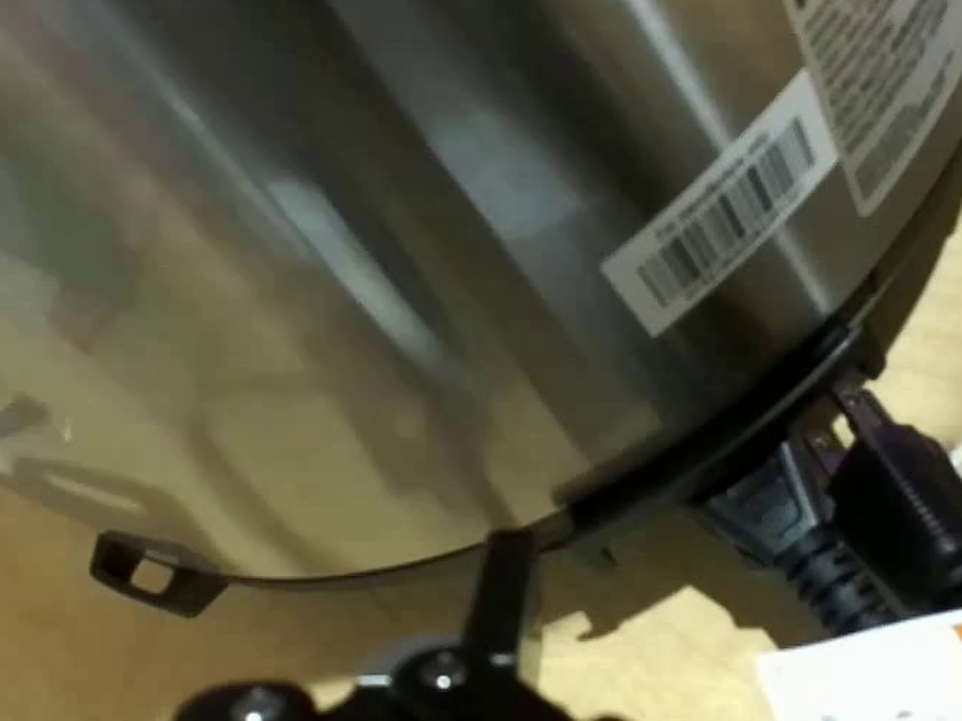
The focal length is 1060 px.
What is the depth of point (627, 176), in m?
0.140
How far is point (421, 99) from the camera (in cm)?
12.0
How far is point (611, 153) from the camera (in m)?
0.137
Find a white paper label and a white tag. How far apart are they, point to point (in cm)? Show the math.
White paper label: pixel (671, 266), depth ≈ 15.5 cm
White tag: pixel (942, 708), depth ≈ 14.5 cm
Gap in the image plane ≈ 7.2 cm
Depth gap = 15.5 - 14.5 = 1.0 cm
Total distance = √(gap in the image plane² + depth gap²) = √(7.2² + 1.0²) = 7.3 cm
